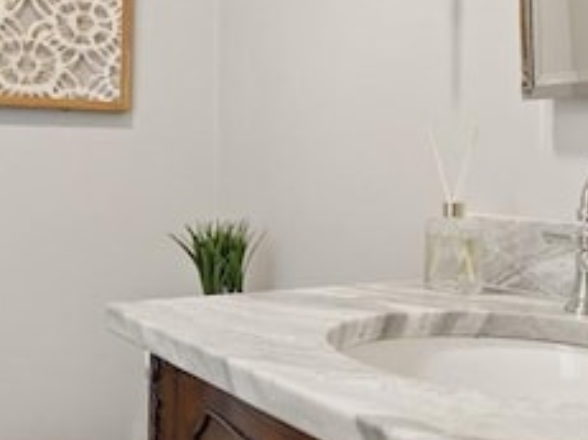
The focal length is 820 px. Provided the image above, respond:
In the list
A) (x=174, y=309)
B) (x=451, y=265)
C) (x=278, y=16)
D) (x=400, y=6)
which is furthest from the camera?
(x=278, y=16)

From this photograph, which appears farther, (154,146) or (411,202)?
(154,146)

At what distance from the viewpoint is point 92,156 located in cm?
200

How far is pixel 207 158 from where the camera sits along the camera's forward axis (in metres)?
2.15

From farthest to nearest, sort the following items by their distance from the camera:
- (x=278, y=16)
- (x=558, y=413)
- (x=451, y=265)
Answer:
(x=278, y=16), (x=451, y=265), (x=558, y=413)

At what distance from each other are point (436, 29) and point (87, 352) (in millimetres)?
1172

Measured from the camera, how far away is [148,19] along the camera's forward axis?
6.74 feet

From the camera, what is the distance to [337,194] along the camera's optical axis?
1640 mm

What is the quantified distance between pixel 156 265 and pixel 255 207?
0.31 m

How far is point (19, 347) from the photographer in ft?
6.37

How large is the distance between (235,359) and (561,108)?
2.07 feet

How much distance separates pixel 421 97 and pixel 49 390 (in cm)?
114

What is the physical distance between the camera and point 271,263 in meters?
1.91

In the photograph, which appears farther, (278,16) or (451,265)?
(278,16)

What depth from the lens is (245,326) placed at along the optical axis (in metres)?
0.88

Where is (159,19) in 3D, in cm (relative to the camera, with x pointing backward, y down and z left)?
(-207, -51, 33)

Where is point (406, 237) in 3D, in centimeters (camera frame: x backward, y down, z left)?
(-144, 3, -20)

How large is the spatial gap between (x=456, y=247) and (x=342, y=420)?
64cm

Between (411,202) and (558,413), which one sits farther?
(411,202)

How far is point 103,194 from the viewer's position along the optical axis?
2019 mm

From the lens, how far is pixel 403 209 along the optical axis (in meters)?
1.45

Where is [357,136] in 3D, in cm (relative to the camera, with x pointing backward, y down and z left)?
(-156, -16, -13)

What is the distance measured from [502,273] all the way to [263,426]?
526 millimetres
